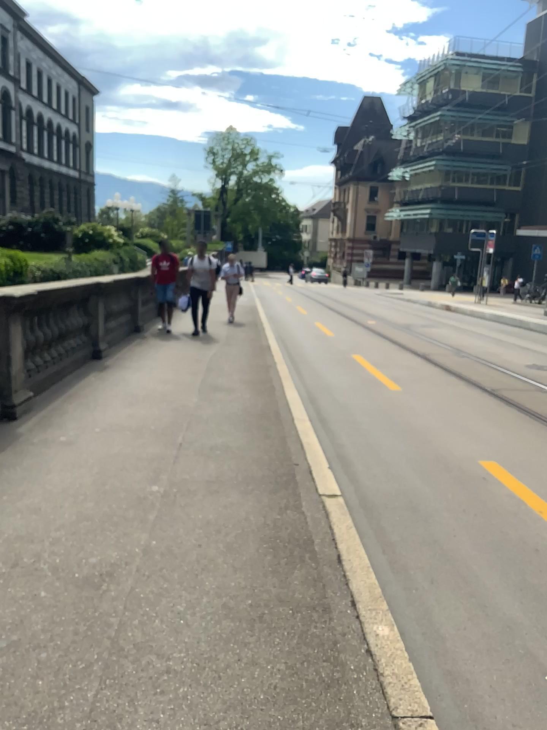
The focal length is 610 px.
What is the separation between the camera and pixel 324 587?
2951mm

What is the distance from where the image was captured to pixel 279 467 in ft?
15.4

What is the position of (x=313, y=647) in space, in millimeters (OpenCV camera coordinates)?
(165, 1165, 2465)

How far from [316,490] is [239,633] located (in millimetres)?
1746

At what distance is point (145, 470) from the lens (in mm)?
4387

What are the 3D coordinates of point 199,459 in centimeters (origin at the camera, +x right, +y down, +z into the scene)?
(-56, 79, 473)

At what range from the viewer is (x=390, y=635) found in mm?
2586

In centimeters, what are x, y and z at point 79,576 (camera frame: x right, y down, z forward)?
(-91, 103, 288)

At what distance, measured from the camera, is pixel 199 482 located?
425 cm

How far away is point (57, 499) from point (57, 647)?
1.52 m

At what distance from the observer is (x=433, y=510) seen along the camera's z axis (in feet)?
14.0

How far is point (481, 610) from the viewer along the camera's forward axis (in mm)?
2984

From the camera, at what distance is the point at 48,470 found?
4.24 metres

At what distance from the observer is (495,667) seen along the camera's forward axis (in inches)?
101

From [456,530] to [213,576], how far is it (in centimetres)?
173

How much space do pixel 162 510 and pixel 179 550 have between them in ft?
1.76

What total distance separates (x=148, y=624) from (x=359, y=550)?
4.29ft
